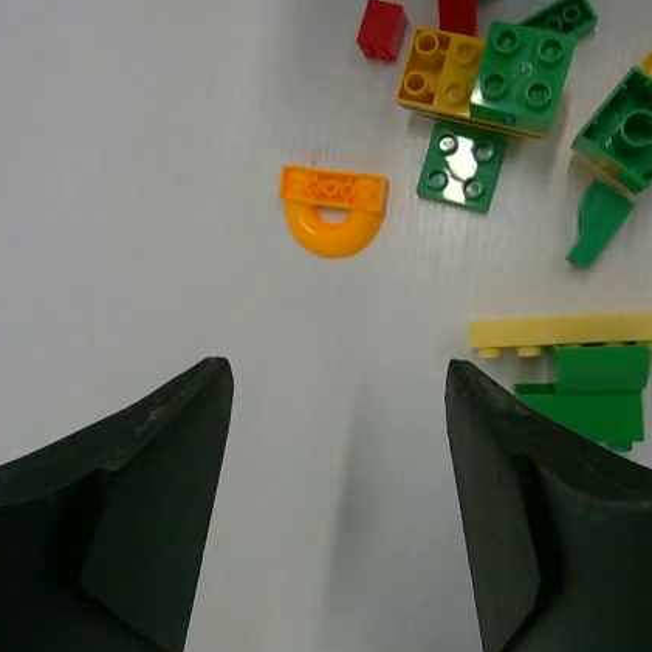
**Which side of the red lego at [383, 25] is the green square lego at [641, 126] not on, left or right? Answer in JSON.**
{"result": "left"}

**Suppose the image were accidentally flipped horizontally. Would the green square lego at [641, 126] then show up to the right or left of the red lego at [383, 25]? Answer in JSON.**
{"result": "left"}

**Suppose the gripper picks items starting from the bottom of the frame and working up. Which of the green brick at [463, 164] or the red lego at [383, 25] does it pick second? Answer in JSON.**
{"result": "the red lego"}

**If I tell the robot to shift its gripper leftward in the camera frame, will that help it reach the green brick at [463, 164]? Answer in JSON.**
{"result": "no"}

